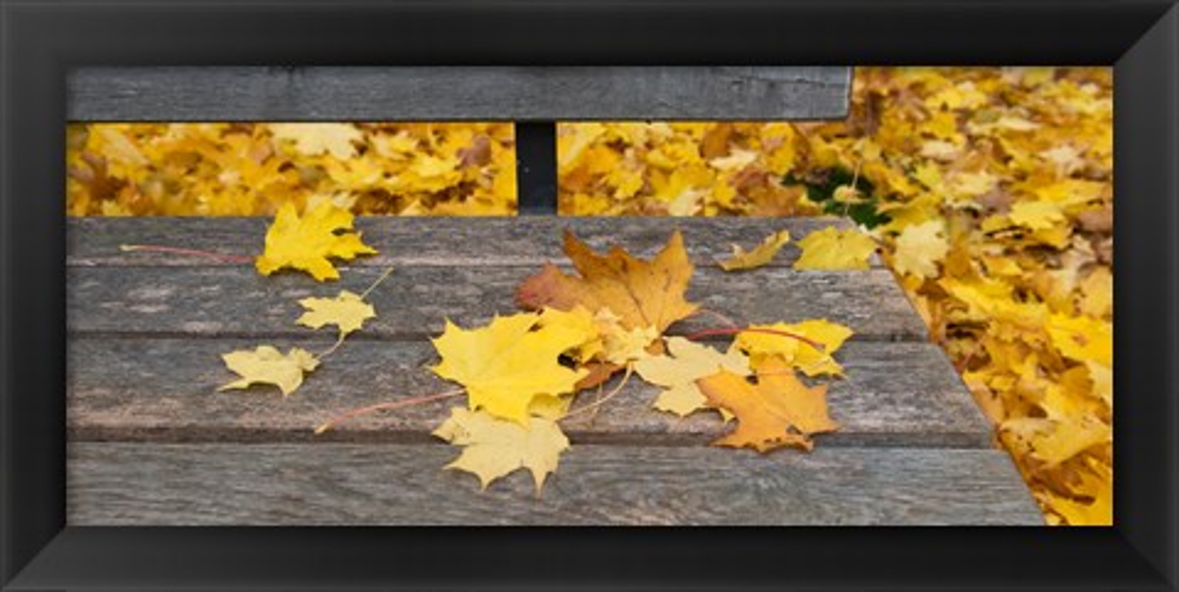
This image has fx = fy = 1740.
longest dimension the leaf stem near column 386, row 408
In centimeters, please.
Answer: Approximately 13.2 centimeters.
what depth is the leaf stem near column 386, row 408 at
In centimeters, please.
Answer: Approximately 150.8 centimeters.
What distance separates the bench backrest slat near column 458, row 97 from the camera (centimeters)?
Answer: Approximately 223.2 centimeters.
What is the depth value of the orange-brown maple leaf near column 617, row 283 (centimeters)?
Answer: Approximately 172.8 centimeters.
